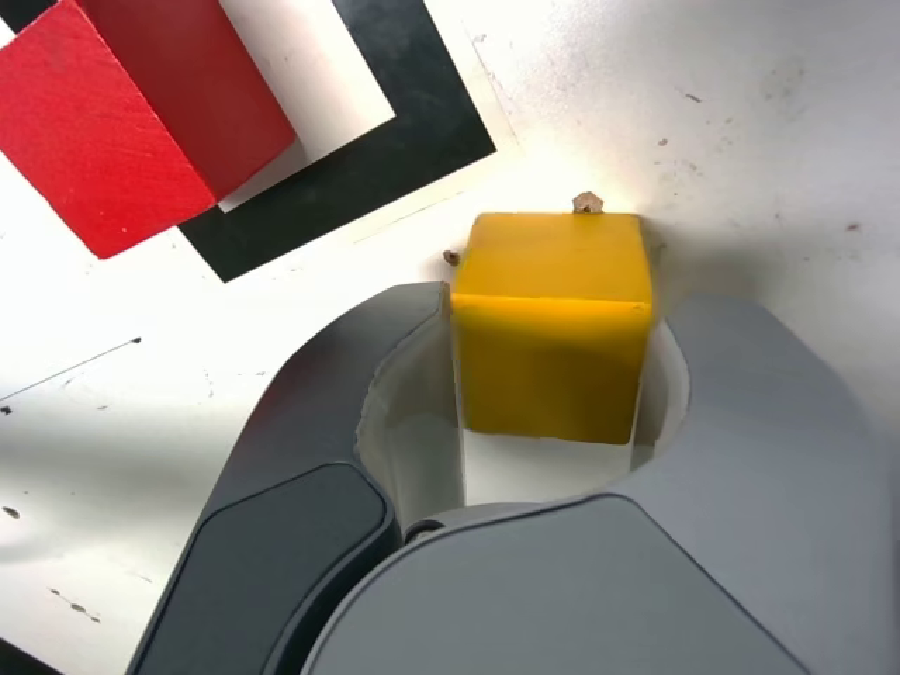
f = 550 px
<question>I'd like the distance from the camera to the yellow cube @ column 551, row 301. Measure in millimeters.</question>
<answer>About 104 millimeters.</answer>
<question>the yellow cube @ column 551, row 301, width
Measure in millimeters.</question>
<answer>About 37 millimeters.</answer>
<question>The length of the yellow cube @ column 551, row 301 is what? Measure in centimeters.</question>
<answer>About 5.3 centimeters.</answer>
